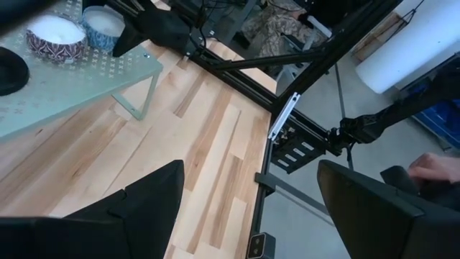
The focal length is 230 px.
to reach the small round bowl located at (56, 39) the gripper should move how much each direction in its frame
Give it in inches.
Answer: 8.9 inches left, 2.6 inches up and 8.2 inches forward from the fingertips.
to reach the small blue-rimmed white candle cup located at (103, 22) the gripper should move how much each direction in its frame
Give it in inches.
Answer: 7.5 inches left, 3.6 inches up and 10.0 inches forward from the fingertips.
